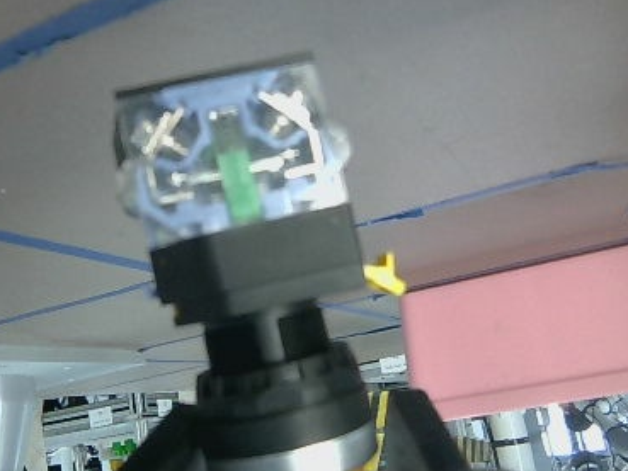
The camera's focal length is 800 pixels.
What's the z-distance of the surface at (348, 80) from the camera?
225 mm
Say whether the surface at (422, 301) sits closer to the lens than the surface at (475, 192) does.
nope
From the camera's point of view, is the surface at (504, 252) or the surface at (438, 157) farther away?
the surface at (504, 252)
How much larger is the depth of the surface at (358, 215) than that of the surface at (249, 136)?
253 mm
